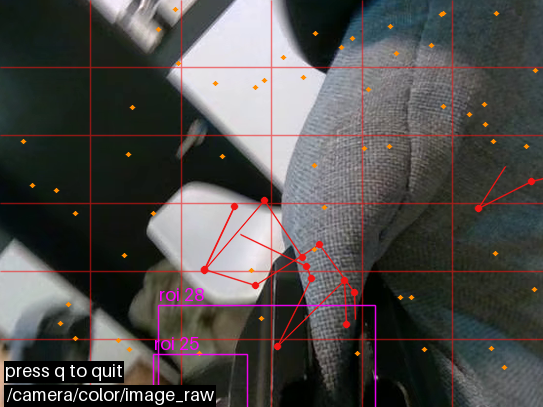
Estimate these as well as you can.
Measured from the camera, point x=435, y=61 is eighty-six millimetres away.
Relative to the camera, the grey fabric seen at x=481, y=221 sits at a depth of ninety-four millimetres.
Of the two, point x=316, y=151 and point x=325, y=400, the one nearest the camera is point x=325, y=400.
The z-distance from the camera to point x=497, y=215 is ninety-six millimetres.
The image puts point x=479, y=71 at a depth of eighty-seven millimetres.
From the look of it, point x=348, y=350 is seventy-one millimetres from the camera.
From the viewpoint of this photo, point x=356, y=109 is eighty-seven millimetres away.
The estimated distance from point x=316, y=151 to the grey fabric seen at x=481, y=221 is forty-four millimetres.
